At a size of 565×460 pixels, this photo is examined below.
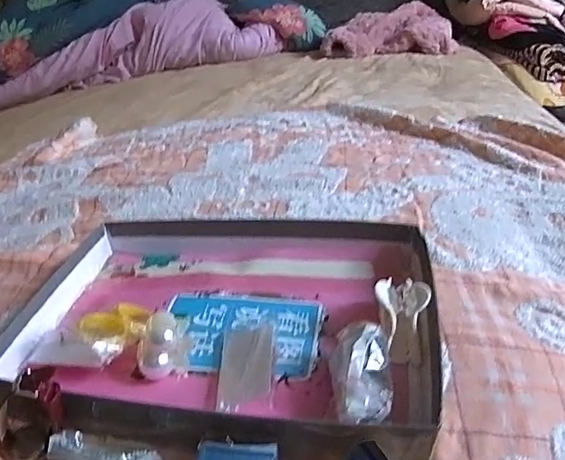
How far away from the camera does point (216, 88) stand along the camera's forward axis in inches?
47.91

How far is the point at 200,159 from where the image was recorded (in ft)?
2.374

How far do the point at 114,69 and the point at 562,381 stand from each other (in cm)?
154.9

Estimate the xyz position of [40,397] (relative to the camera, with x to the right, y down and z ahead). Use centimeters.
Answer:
(-13.1, 9.0, 24.2)

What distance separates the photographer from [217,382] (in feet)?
1.058

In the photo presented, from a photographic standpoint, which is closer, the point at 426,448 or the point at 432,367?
the point at 426,448

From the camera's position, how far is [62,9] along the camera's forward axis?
1.466 m

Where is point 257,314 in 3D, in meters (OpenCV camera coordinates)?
(-0.018, 0.064, 0.382)

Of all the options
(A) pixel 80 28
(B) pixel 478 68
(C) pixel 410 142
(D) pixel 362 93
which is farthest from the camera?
(A) pixel 80 28

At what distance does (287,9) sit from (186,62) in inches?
14.81

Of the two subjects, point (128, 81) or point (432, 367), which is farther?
point (128, 81)

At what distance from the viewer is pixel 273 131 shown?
31.82 inches

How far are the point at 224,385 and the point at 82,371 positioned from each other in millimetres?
113

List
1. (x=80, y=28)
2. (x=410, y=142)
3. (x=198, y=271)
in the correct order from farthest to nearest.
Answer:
(x=80, y=28) → (x=410, y=142) → (x=198, y=271)

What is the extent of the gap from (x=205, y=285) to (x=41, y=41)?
137.9 centimetres

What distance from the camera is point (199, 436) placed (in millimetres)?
265

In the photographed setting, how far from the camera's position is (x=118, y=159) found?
759 mm

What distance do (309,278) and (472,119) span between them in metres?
0.559

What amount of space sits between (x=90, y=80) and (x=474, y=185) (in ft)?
4.364

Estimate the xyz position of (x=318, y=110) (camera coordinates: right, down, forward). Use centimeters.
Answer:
(7.0, -21.2, 88.5)

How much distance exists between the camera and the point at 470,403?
11.50 inches

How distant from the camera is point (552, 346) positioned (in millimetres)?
331

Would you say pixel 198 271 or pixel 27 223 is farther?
pixel 27 223
